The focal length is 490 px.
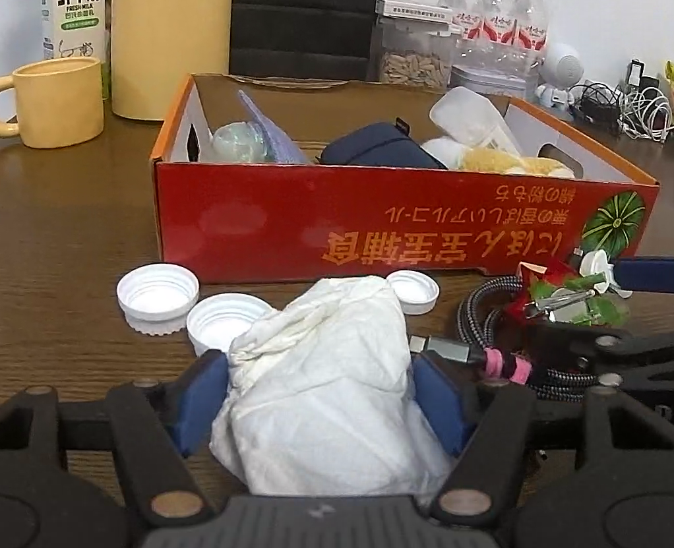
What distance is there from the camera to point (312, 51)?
61.9cm

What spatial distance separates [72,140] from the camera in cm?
42.8

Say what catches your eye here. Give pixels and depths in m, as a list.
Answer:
- yellow mug (56, 103): 0.399 m
- crumpled white cloth (326, 380): 0.133 m
- dark blue pouch (379, 146): 0.348 m
- red cardboard box (392, 221): 0.263 m

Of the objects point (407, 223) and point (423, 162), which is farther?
point (423, 162)

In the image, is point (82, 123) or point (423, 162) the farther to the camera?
point (82, 123)

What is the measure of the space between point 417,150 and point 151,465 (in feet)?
0.986

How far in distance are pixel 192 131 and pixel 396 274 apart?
0.615 ft

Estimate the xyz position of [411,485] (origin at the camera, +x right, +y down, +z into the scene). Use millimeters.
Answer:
(19, 55, 119)

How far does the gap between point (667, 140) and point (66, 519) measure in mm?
1045

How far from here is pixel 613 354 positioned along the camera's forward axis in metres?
0.157

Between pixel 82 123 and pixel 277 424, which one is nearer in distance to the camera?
pixel 277 424

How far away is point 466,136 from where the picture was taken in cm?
38.0

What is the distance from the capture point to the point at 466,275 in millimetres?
300

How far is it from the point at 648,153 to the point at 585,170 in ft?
1.486

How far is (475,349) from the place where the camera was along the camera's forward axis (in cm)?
21.5

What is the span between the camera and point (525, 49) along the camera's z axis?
2.347 ft

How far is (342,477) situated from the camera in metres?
0.118

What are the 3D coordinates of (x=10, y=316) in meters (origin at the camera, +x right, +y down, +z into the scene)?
(-0.175, 0.026, 0.224)
